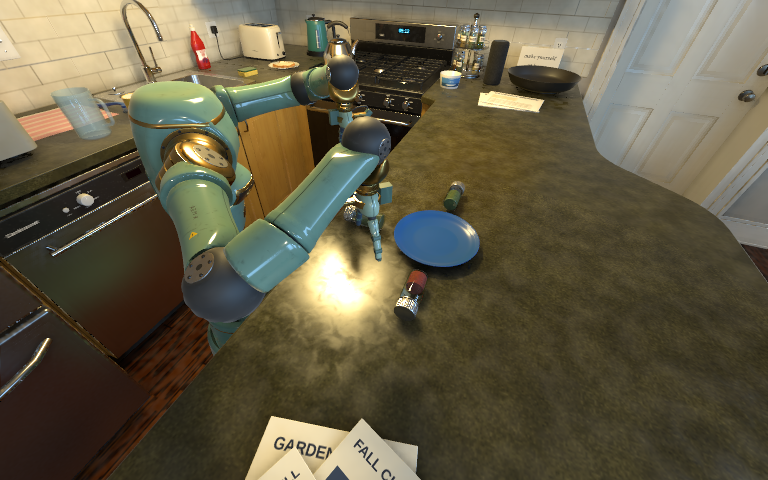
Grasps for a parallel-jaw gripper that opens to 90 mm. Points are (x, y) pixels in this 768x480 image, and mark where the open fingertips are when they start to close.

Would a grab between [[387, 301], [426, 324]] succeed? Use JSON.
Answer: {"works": true}

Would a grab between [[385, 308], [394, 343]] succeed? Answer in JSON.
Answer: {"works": false, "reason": "misses"}

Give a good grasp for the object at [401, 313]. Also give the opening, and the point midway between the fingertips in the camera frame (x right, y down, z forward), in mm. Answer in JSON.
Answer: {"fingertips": [[390, 321], [421, 304]], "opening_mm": 69, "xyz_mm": [41, 134, 562]}

